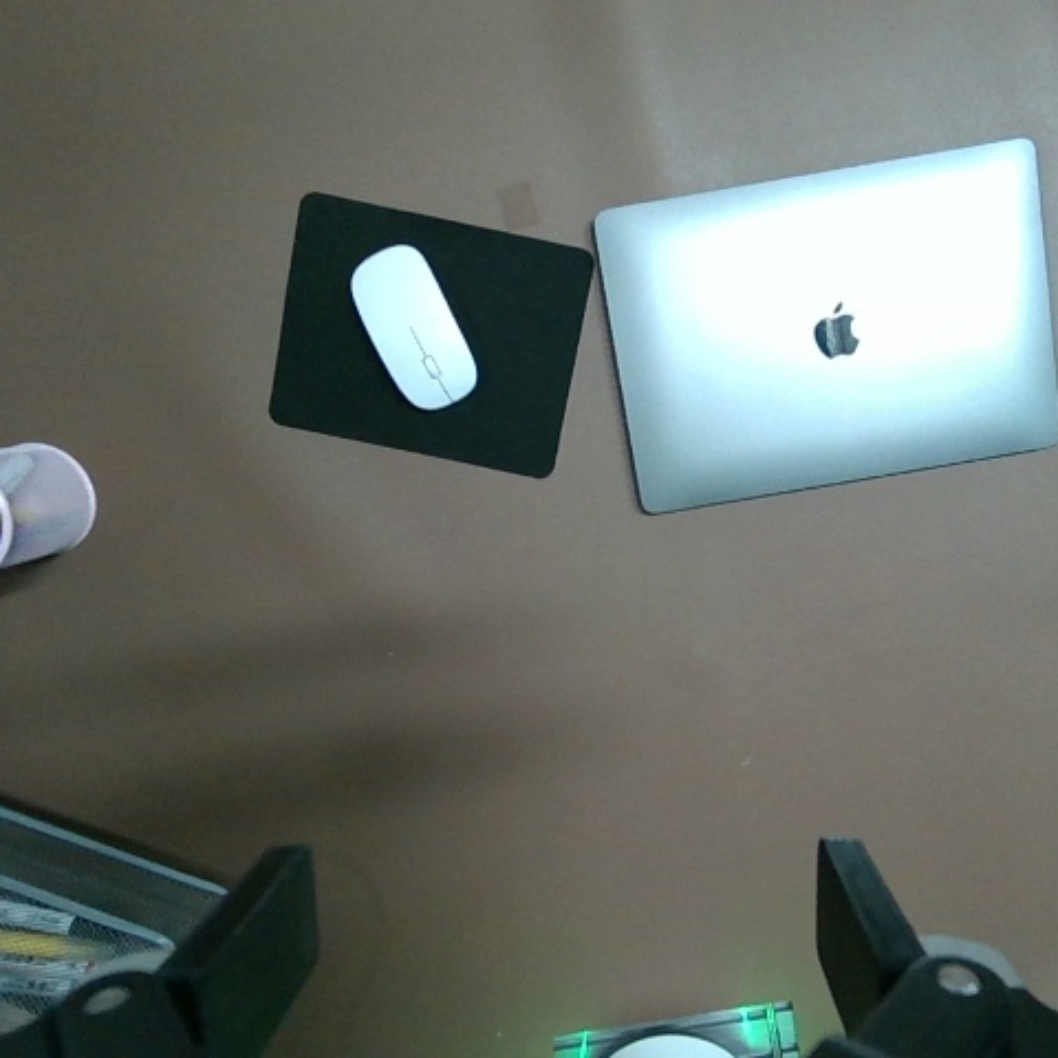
1. If the left half of the photo were blacked out, could you still see the silver-grey laptop?
Yes.
2. Were the white mouse swapped with the silver-grey laptop, would the white mouse move toward the right side of the frame?
Yes.
3. When grasped by the same hand, would the white mouse stick out less far from the fingers than the silver-grey laptop?
Yes.
4. If the silver-grey laptop and the white mouse were each packed in a box cut exactly to size, which box would the silver-grey laptop go into, the bigger box or the smaller box?
The bigger box.
